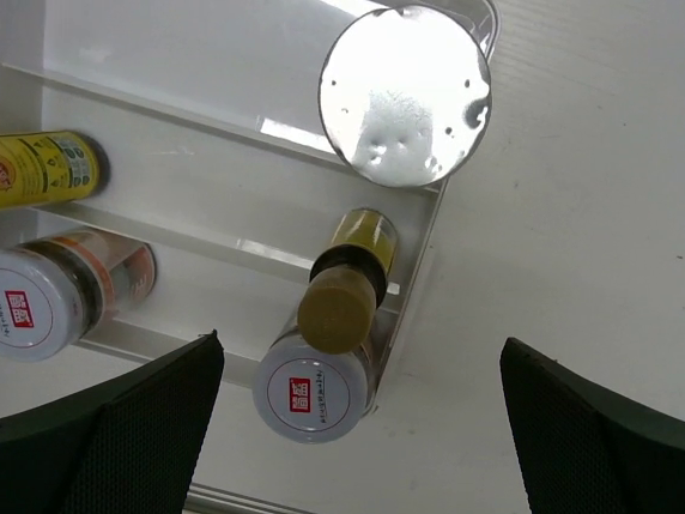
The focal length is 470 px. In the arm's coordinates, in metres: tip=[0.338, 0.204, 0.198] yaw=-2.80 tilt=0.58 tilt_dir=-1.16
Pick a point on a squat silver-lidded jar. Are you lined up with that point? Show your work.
Squat silver-lidded jar: pixel (405, 90)
Where the gripper would land: (366, 316)
Error right in the image ≈ 0.013 m
Error up in the image ≈ 0.078 m
Image right, in the arm's axes = (cos(yaw), sin(yaw)) = (cos(-2.80), sin(-2.80)) = (-0.942, -0.335)
Image up, in the arm's axes = (-sin(yaw), cos(yaw)) = (0.335, -0.942)
Move = error right · image right + error up · image up = 0.013 · (-0.942, -0.335) + 0.078 · (0.335, -0.942) = (0.014, -0.078) m
Goal = tip + move = (0.338, 0.204) + (0.014, -0.078) = (0.352, 0.126) m
Distance to move = √(0.014² + (-0.078)²) = 0.079 m
Lined up (within 0.02 m)? 0.079 ≥ 0.02, so no
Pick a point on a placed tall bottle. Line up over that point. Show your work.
Placed tall bottle: pixel (46, 167)
Where the gripper would land: (366, 316)
Error right in the image ≈ -0.185 m
Error up in the image ≈ 0.050 m
Image right, in the arm's axes = (cos(yaw), sin(yaw)) = (cos(-2.80), sin(-2.80)) = (-0.942, -0.335)
Image up, in the arm's axes = (-sin(yaw), cos(yaw)) = (0.335, -0.942)
Move = error right · image right + error up · image up = -0.185 · (-0.942, -0.335) + 0.050 · (0.335, -0.942) = (0.191, 0.015) m
Goal = tip + move = (0.338, 0.204) + (0.191, 0.015) = (0.529, 0.219) m
Distance to move = √(0.191² + 0.015²) = 0.192 m
Lined up to begin with (within 0.02 m)? 0.192 ≥ 0.02, so no
